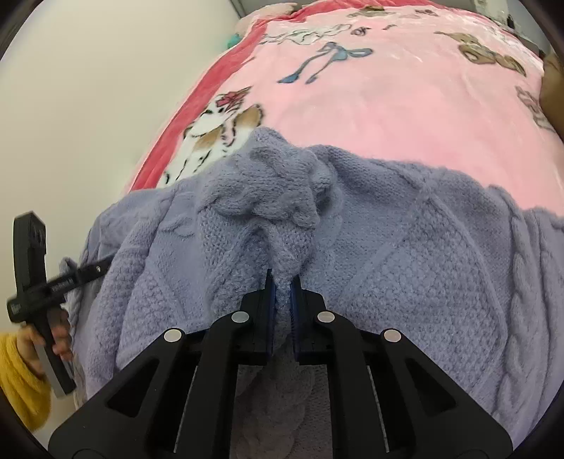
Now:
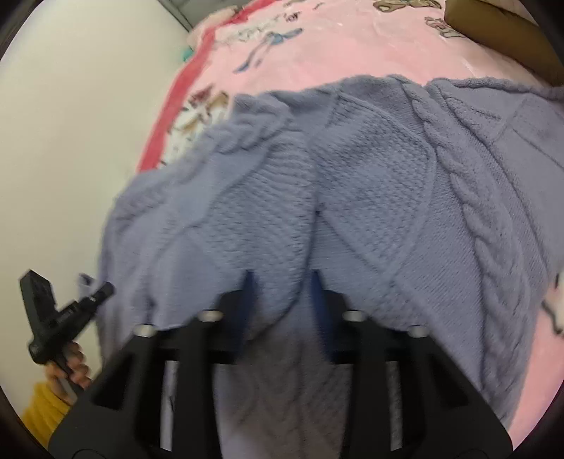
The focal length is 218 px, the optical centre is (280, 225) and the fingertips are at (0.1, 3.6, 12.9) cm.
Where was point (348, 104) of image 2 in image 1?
[439, 218]
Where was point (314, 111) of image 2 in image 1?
[385, 209]
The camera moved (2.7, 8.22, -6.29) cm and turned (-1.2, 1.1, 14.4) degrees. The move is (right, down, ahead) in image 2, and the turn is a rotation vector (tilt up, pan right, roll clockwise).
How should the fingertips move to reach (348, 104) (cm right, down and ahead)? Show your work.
In image 1: (439, 218)
Lens distortion: too large to triangulate
Depth by eye: about 17.0 cm
Right of the camera: about 6.2 cm
Down from the camera: about -11.1 cm
From the fingertips = (right, down, depth) - fingertips = (6.2, -11.1, 17.0) - (0.1, 3.6, 12.9) = (6.1, -14.7, 4.1) cm
Between the fingers? no
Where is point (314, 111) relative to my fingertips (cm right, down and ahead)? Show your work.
In image 1: (385, 209)
Lens distortion: too large to triangulate
Depth by eye: about 18.8 cm
Right of the camera: about 3.2 cm
Down from the camera: about -11.0 cm
From the fingertips = (right, down, depth) - fingertips = (3.2, -11.0, 18.8) - (0.1, 3.6, 12.9) = (3.1, -14.6, 5.9) cm
Between the fingers? no
